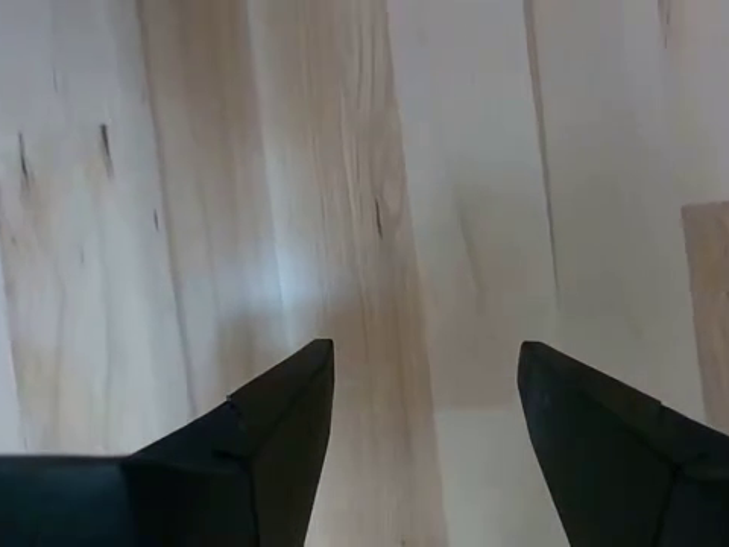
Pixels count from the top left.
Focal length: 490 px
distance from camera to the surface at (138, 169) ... 6.2 inches
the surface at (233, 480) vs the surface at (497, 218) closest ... the surface at (233, 480)
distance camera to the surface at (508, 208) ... 6.1 inches
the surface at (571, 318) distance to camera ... 6.1 inches
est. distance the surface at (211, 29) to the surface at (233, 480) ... 5.8 inches
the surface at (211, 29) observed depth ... 6.2 inches
